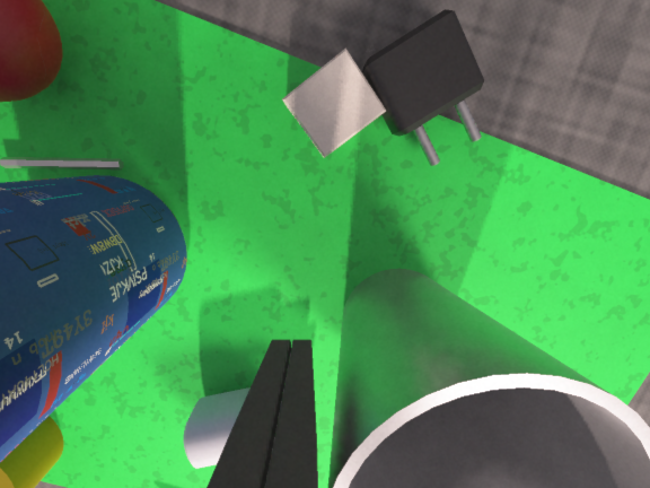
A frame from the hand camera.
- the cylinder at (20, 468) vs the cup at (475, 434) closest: cup
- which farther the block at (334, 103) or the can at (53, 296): block
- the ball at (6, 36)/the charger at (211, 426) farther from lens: charger
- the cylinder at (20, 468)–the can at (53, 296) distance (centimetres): 14.3
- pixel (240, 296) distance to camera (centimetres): 15.7
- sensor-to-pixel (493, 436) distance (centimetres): 11.7
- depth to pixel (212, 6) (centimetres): 12.6
